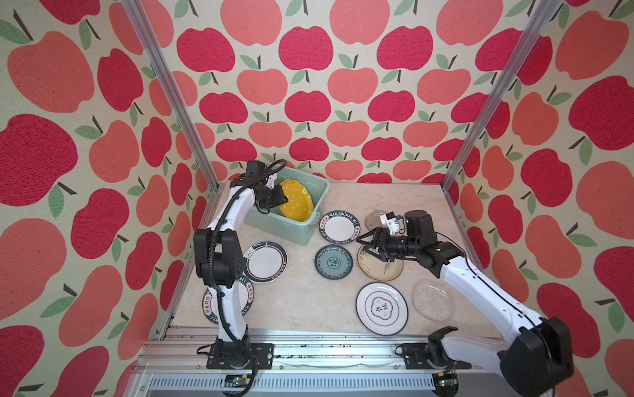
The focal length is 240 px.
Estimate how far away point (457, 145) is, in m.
1.09
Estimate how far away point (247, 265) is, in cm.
94.5
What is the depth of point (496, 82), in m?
0.88
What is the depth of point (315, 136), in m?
1.07
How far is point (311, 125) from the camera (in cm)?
103.6
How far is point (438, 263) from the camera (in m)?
0.56
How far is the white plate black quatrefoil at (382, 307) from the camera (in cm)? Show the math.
Edges: (363, 325), (400, 289)
Actual size: about 18.2 cm
Size in pixels = sqrt((400 - 363)^2 + (325 - 289)^2) = 52 px
Distance = focal length * actual size / size in pixels = 240 * 18.2 / 52 = 84.0 cm
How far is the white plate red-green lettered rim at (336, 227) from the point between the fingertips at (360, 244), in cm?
30.5
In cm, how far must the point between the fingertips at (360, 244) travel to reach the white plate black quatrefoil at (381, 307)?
25.8
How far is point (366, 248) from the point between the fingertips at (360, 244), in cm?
2.9
